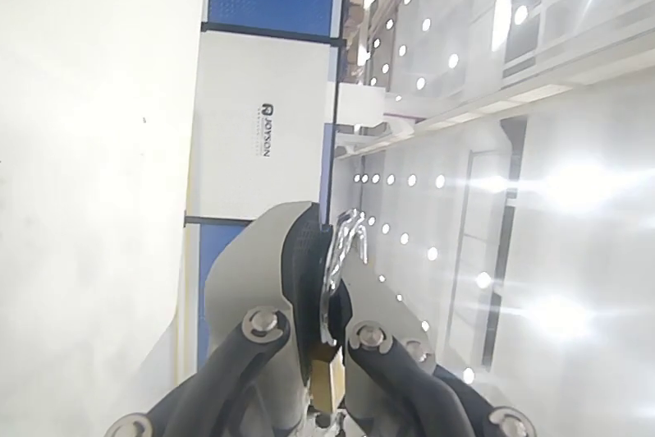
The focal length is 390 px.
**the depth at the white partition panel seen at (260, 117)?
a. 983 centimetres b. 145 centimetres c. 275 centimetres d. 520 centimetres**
c

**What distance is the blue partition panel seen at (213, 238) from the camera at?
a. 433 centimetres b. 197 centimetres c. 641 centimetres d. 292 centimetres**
d

